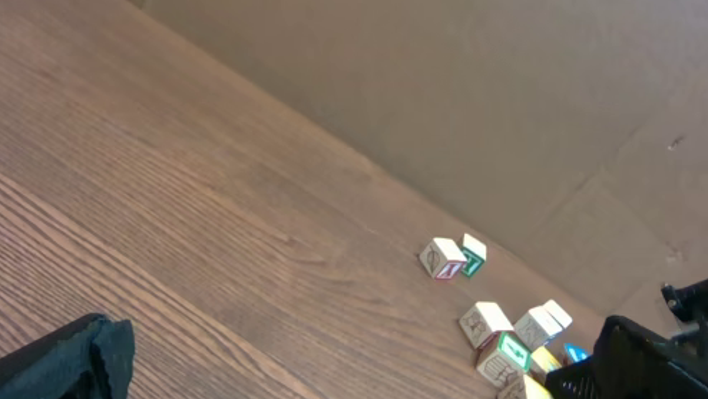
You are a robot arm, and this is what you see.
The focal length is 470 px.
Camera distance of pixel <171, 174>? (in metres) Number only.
0.390
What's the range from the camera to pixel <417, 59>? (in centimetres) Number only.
58.8
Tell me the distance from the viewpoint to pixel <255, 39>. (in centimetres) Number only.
64.3
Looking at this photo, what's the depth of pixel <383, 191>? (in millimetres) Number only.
575
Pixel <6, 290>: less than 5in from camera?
Nope.
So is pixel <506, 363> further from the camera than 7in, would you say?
Yep.
